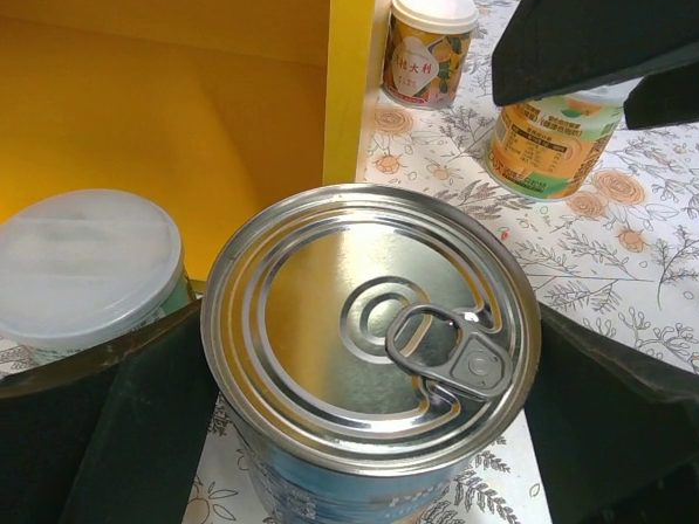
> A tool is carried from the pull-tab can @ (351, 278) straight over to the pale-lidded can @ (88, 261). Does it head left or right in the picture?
left
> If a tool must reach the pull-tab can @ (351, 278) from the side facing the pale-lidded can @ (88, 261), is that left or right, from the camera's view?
left
